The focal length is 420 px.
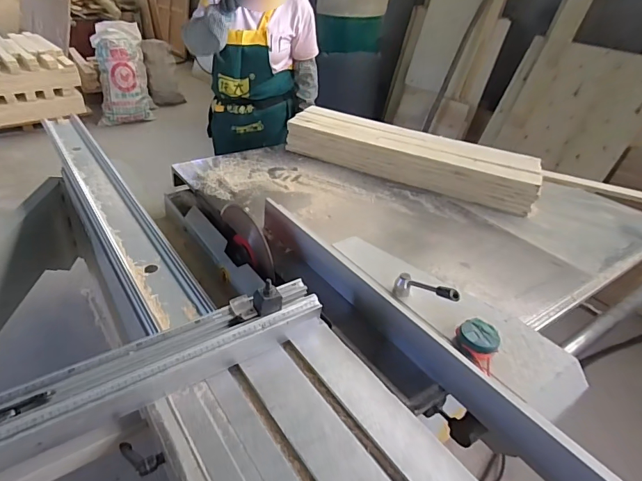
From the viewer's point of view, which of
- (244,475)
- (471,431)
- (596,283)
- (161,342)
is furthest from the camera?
(596,283)

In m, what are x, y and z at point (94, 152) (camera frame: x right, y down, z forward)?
(-0.834, -0.324, 1.457)

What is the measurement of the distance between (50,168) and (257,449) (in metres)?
2.538

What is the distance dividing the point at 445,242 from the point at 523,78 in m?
1.526

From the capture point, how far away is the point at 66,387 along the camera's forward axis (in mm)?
561

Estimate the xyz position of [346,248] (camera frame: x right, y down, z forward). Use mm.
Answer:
(55, 18, 937)

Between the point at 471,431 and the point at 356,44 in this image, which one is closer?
the point at 471,431

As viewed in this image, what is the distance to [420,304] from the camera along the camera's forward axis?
2.639 feet

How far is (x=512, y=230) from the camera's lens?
122.5 cm

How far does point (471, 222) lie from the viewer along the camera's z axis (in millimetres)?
1224

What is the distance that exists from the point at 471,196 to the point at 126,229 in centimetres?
102.3

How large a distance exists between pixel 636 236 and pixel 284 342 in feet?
3.346

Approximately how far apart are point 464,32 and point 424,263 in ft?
5.949

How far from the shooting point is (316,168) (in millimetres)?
1381

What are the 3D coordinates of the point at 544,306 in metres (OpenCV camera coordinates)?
(0.468, 0.140, 0.934)

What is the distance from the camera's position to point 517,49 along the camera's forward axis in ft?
7.454

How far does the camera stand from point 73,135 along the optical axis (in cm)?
162.3

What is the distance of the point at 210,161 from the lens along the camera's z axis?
4.389 ft

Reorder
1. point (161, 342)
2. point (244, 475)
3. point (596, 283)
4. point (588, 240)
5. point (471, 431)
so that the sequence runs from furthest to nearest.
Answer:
1. point (588, 240)
2. point (596, 283)
3. point (471, 431)
4. point (161, 342)
5. point (244, 475)

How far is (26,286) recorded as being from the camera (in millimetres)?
1390

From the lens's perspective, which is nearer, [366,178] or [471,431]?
[471,431]

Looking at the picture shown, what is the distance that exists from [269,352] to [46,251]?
126.3 cm

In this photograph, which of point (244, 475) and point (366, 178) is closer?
point (244, 475)
